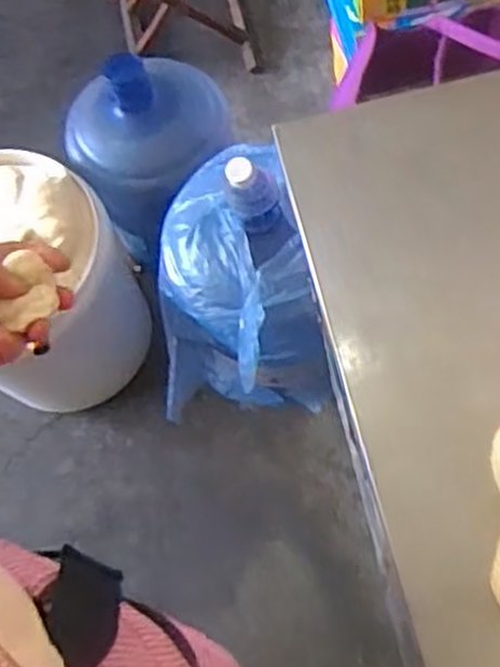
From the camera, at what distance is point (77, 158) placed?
1.213 m

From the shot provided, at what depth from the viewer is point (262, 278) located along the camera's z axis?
102.1 centimetres

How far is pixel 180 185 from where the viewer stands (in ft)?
3.705

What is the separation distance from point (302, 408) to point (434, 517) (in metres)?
0.793

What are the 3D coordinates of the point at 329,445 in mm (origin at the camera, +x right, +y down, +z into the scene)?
(129, 175, 1326)

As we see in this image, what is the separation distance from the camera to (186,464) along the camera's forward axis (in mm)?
1376

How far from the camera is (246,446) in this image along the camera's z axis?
136.5cm

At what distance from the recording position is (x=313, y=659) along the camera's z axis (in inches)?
49.04

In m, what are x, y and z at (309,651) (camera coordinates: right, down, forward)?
(0.092, 0.458, 1.252)

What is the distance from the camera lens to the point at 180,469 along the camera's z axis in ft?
4.520

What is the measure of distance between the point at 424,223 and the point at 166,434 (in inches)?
34.06

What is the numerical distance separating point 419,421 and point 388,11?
57.5 cm

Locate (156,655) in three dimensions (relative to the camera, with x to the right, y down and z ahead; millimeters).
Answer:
(-43, 156, 432)

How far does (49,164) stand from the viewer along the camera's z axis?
118.5cm

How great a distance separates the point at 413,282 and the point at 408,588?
207 mm

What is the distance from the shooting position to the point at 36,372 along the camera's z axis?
1.382 meters

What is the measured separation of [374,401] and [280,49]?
4.076 feet

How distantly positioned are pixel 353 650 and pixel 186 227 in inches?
25.69
